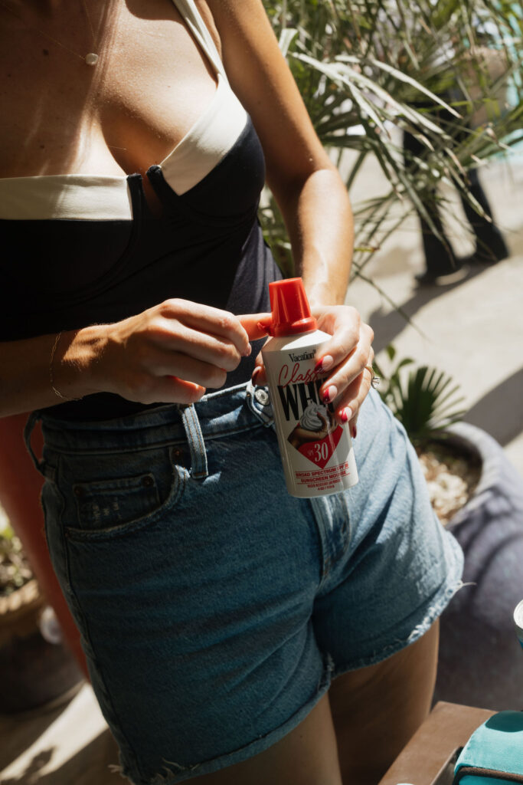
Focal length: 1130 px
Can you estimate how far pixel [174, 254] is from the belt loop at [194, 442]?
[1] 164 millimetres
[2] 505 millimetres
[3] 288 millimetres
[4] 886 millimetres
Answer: [1]
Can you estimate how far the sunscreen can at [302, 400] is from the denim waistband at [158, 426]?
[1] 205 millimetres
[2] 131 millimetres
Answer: [2]
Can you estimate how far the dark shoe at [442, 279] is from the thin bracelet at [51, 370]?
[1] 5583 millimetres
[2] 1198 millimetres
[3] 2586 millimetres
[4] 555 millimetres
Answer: [3]
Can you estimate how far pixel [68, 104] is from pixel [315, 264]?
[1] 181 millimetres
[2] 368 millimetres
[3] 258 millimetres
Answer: [3]
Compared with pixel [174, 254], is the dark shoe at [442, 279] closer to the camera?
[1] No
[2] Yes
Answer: [1]
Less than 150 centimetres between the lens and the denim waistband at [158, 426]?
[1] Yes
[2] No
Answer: [1]
